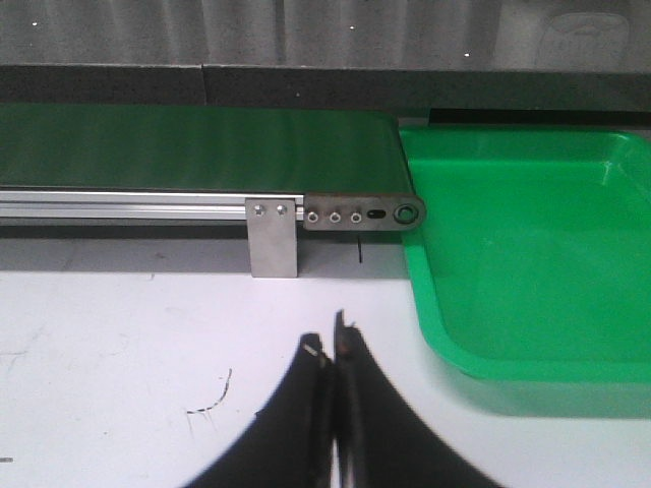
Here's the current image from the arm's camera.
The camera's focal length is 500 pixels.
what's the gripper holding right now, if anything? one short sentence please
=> the gripper isn't holding anything.
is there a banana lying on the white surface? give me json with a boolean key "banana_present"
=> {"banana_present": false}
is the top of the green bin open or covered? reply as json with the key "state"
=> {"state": "open"}
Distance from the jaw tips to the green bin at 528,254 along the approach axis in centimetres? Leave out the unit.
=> 26.3
